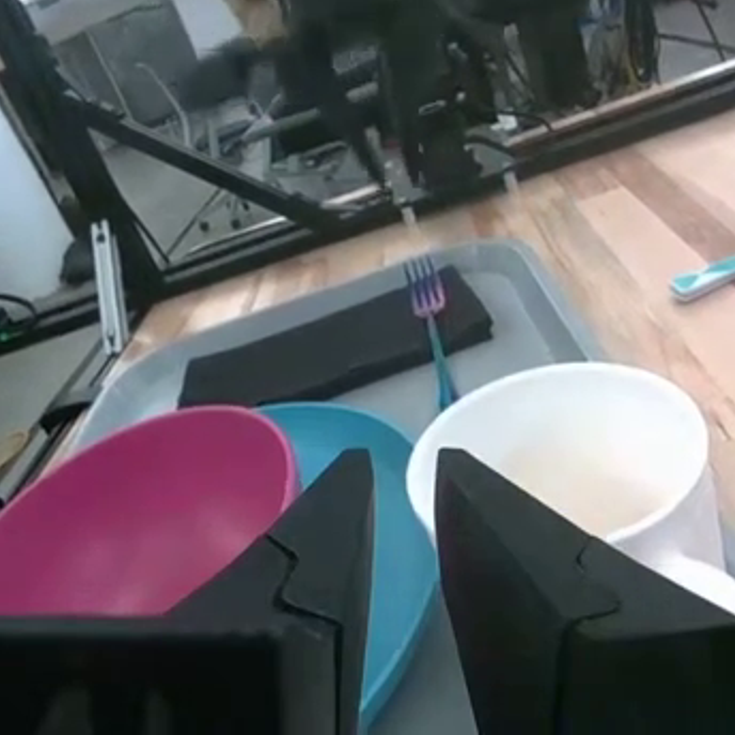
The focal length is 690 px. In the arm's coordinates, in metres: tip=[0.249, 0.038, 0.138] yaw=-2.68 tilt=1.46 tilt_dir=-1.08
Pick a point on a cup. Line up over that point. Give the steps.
Cup: pixel (586, 432)
Spot straight below the gripper: below the image
Gap right in the image ≈ 0.052 m
Gap up in the image ≈ 0.111 m
Image right, in the arm's axes = (cos(yaw), sin(yaw)) = (cos(-2.68), sin(-2.68)) = (-0.895, -0.445)
Image up, in the arm's axes = (-sin(yaw), cos(yaw)) = (0.445, -0.895)
Move = gap right × image right + gap up × image up = 0.052 × (-0.895, -0.445) + 0.111 × (0.445, -0.895) = (0.003, -0.122) m
New position = tip + move = (0.249, 0.038) + (0.003, -0.122) = (0.252, -0.084) m
Length of the move = √(0.003² + (-0.122)²) = 0.122 m
Lined up before the move (within 0.02 m)? 0.122 ≥ 0.02, so no
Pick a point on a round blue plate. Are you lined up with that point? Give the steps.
Round blue plate: pixel (325, 428)
Spot straight below the gripper: below the image
Gap right in the image ≈ -0.062 m
Gap up in the image ≈ 0.237 m
Image right, in the arm's axes = (cos(yaw), sin(yaw)) = (cos(-2.68), sin(-2.68)) = (-0.895, -0.445)
Image up, in the arm's axes = (-sin(yaw), cos(yaw)) = (0.445, -0.895)
Move = gap right × image right + gap up × image up = -0.062 × (-0.895, -0.445) + 0.237 × (0.445, -0.895) = (0.161, -0.185) m
New position = tip + move = (0.249, 0.038) + (0.161, -0.185) = (0.410, -0.147) m
Length of the move = √(0.161² + (-0.185)²) = 0.245 m
Lined up (within 0.02 m)? 0.245 ≥ 0.02, so no
